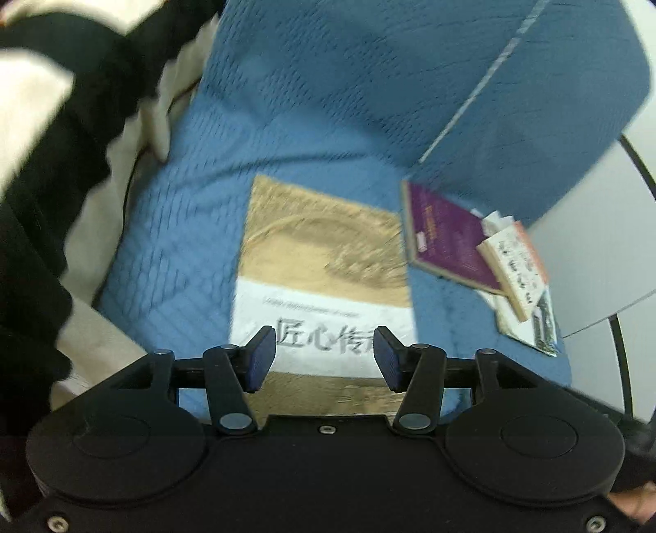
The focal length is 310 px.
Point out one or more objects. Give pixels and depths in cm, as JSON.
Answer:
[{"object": "tan-and-white book", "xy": [324, 254], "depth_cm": 32.4}, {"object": "blue sofa seat", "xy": [171, 254], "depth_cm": 25.7}, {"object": "purple book", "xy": [447, 241], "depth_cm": 42.5}, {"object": "small white-and-orange book", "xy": [512, 270], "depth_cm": 44.4}]

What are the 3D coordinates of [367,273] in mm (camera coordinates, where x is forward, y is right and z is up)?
(336, 44, -12)

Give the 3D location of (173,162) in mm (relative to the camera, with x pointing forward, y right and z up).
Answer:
(301, -172, 111)

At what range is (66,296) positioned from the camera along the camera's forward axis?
0.408ft

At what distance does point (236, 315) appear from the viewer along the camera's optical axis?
0.840 feet

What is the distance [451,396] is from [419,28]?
1.474ft

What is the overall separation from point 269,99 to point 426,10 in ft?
0.785

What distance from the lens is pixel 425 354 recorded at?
0.319ft

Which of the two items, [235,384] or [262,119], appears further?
[262,119]

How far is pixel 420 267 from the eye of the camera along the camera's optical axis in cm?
38.2

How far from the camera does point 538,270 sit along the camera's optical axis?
508mm

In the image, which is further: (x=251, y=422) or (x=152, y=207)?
(x=152, y=207)

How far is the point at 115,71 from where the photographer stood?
0.151 meters

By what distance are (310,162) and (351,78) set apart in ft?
0.424

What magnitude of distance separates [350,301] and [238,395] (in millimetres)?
244

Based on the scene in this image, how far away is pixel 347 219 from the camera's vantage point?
14.19 inches

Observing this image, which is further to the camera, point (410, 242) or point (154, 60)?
point (410, 242)

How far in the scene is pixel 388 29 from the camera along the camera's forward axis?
29.5cm
